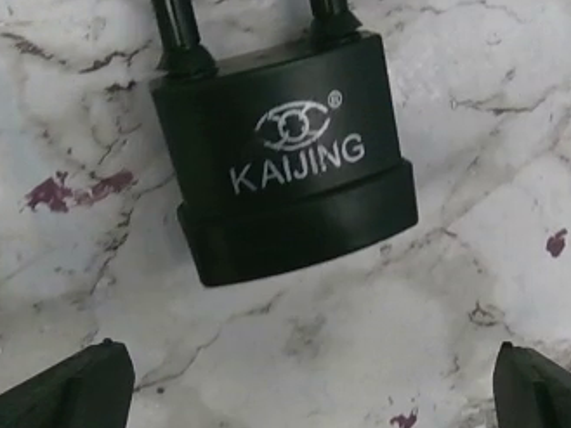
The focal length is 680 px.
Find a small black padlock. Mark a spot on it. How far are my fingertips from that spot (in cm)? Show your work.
Where the fingertips would meet: at (311, 363), depth: about 14.9 cm
Small black padlock: at (295, 177), depth: about 15.3 cm
Forward = object depth - fingertip depth = 15.3 - 14.9 = 0.4 cm
Right of the fingertips: about -0.4 cm
Down from the fingertips: about -4.1 cm
Straight-line distance = sqrt(forward^2 + right^2 + down^2) = sqrt(0.4^2 + (-0.4)^2 + (-4.1)^2) = 4.1 cm
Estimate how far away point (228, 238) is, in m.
0.155
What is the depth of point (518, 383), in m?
0.131
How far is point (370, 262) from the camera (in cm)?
20.2
